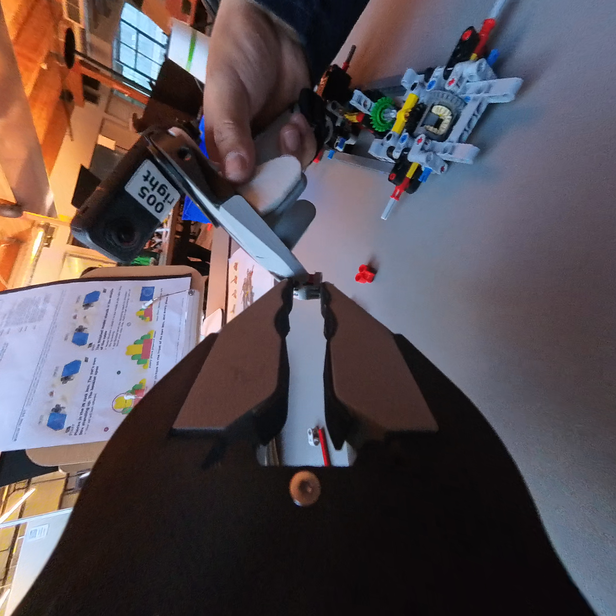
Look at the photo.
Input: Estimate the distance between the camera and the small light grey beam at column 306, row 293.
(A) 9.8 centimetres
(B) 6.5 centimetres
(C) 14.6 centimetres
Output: C
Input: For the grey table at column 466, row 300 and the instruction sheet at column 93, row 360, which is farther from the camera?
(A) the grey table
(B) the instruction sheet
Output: B
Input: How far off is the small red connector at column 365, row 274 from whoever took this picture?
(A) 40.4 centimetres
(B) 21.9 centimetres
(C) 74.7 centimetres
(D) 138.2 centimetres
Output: B
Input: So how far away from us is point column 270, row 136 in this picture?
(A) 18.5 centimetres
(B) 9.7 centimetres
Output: A
